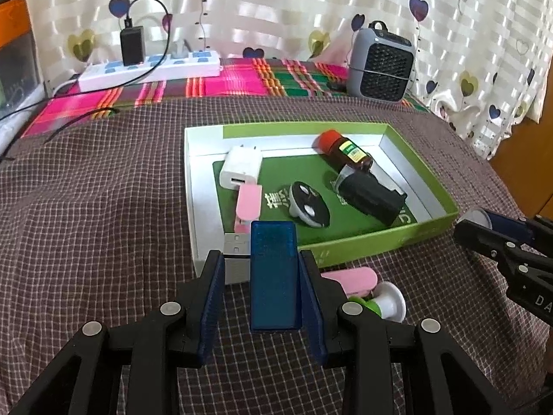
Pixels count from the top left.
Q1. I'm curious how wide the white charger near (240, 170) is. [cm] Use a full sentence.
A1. Width-wise, the white charger near (240, 170) comes in at 3.2 centimeters.

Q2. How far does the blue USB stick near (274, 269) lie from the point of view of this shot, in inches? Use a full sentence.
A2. The blue USB stick near (274, 269) appears at a camera distance of 4.4 inches.

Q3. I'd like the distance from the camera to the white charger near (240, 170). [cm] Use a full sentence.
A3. Measured from the camera, the white charger near (240, 170) is 22.8 centimeters away.

